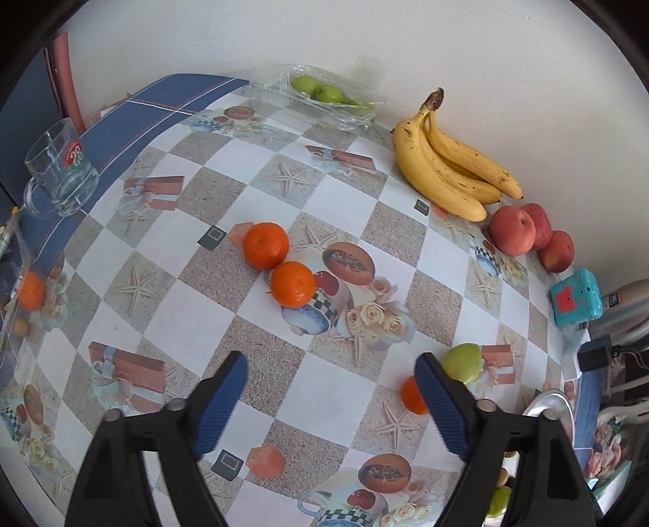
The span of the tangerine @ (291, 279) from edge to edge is 3.5 cm.
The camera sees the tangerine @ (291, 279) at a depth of 18.3 cm.
